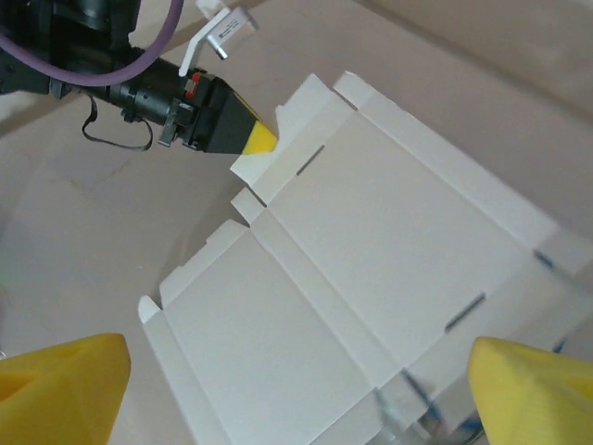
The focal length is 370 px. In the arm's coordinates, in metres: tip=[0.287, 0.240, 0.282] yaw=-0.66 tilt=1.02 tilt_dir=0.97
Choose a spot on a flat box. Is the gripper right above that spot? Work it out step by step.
Flat box: pixel (371, 277)
Where the gripper would land: (325, 415)
Offset right in the image ≈ 0.044 m
Offset up in the image ≈ 0.104 m
Image right, in the arm's axes = (cos(yaw), sin(yaw)) = (cos(-0.66), sin(-0.66)) = (0.790, -0.613)
Image up, in the arm's axes = (-sin(yaw), cos(yaw)) = (0.613, 0.790)
Move = offset right × image right + offset up × image up = 0.044 × (0.790, -0.613) + 0.104 × (0.613, 0.790) = (0.099, 0.055) m
New position = tip + move = (0.287, 0.240) + (0.099, 0.055) = (0.386, 0.295) m
Distance to move = √(0.099² + 0.055²) = 0.113 m
Lined up (within 0.02 m)? 0.113 ≥ 0.02, so no
